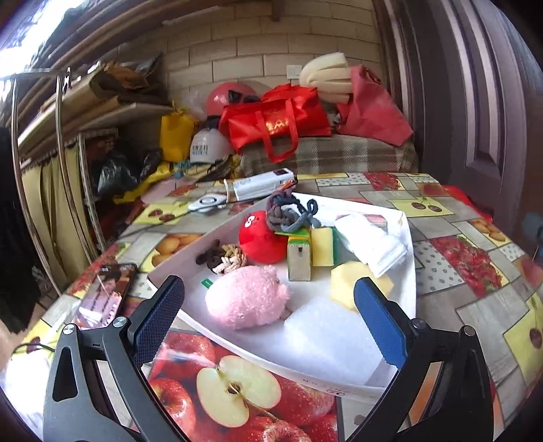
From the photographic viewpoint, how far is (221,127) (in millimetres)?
760

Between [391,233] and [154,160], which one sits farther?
[154,160]

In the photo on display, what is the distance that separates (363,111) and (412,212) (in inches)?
18.88

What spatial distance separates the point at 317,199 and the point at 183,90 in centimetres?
103.0

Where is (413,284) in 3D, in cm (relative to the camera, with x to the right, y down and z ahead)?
(13.9, 5.9, 16.0)

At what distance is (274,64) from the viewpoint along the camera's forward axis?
85.7 cm

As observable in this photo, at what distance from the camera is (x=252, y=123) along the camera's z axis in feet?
2.273

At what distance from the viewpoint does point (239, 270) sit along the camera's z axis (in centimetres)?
19.0

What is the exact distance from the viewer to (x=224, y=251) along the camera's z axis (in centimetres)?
27.1

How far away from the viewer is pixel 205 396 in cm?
11.5

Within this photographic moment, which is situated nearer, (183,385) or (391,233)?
(183,385)

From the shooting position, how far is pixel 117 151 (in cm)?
77.3

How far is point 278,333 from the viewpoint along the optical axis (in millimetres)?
171

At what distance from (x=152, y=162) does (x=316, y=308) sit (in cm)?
91.8

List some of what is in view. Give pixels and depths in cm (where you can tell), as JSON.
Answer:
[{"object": "braided rope knot", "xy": [226, 260]}, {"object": "rolled white cloth", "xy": [372, 243], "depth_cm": 19.7}, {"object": "red plush ball", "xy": [260, 241], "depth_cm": 23.7}, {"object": "yellow sponge", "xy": [344, 284], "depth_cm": 18.4}, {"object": "white tray", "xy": [409, 272], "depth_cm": 18.8}, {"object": "pink plush", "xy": [246, 296], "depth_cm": 16.6}]

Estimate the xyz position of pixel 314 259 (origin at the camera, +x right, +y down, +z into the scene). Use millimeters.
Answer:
(50, 40, 225)

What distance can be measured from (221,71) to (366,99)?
2.421ft

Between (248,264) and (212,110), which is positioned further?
(212,110)
